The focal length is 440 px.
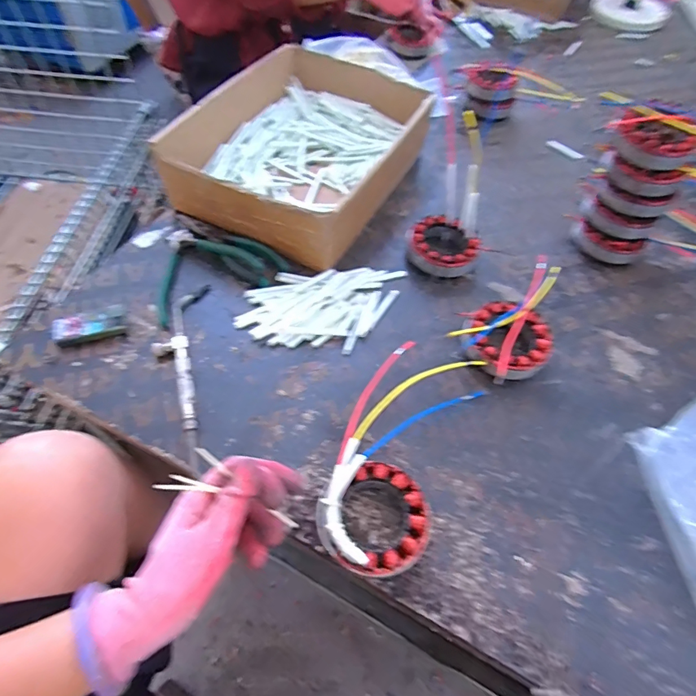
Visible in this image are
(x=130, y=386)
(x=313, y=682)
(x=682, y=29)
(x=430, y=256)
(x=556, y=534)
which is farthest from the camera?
(x=682, y=29)

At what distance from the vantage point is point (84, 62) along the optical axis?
3.388ft

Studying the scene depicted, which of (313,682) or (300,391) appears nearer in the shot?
(300,391)

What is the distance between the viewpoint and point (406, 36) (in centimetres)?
83.0

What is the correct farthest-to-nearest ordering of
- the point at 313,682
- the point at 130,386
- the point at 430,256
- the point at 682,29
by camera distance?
the point at 682,29, the point at 313,682, the point at 430,256, the point at 130,386

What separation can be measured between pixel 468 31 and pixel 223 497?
105.9 centimetres

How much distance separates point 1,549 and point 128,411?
0.453 feet

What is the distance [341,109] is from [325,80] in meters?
0.056

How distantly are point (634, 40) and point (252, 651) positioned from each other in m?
1.438

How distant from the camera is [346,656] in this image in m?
0.778

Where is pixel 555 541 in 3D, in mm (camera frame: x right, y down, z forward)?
(175, 163, 373)

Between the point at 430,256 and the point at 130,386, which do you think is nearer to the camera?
the point at 130,386

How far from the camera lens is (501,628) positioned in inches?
13.27

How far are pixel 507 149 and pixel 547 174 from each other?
0.254ft

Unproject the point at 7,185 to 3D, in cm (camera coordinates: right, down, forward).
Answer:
(-97.2, -46.2, 126.3)

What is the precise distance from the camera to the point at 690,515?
1.129ft

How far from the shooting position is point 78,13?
926 millimetres

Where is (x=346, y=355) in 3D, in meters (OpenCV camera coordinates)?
(-0.001, 0.008, 0.469)

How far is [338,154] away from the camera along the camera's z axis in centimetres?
64.3

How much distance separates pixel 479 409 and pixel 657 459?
14.8cm

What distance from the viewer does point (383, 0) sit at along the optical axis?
768mm

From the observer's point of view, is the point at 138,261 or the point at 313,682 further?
the point at 313,682

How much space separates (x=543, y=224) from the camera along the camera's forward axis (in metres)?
0.614
